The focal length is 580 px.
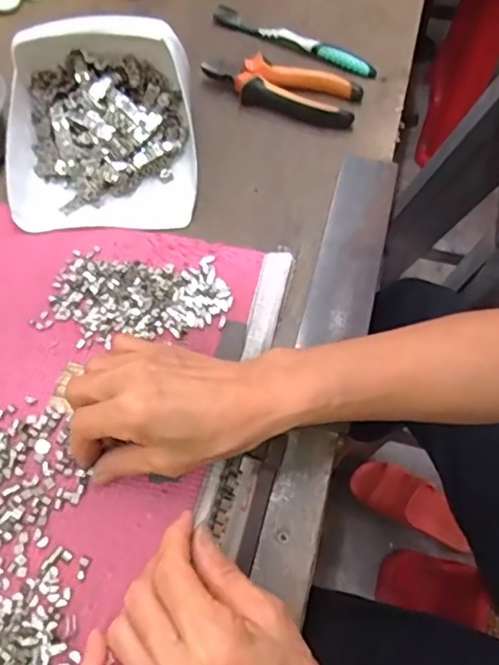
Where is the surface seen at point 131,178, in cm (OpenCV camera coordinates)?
(-10.1, -13.1, 48.9)

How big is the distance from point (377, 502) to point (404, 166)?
2.674ft

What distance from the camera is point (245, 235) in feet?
1.560

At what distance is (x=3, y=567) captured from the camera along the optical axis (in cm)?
35.3

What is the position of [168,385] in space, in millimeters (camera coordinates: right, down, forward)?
(-45, 30, 325)

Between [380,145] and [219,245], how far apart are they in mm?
187

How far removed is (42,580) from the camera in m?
0.348

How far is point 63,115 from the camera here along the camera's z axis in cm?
48.6

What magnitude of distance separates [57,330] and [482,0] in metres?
1.152

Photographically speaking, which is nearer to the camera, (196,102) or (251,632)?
(251,632)

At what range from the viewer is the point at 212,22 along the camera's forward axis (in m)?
0.601

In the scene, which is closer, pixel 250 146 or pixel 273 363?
pixel 273 363

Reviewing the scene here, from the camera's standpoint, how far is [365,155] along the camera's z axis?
1.690ft

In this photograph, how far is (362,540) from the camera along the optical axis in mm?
1018

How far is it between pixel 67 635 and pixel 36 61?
457mm

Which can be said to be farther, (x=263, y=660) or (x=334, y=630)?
(x=334, y=630)

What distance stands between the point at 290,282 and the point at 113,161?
0.184 metres

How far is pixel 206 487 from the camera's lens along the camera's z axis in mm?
369

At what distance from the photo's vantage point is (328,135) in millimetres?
521

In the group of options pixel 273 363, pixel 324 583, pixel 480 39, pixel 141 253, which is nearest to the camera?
pixel 273 363

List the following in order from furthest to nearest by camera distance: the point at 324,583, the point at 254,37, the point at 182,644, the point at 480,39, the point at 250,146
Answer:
the point at 480,39 → the point at 324,583 → the point at 254,37 → the point at 250,146 → the point at 182,644

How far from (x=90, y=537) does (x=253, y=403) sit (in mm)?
134

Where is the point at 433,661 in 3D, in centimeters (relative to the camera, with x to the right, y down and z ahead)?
(16.9, 30.0, 53.8)
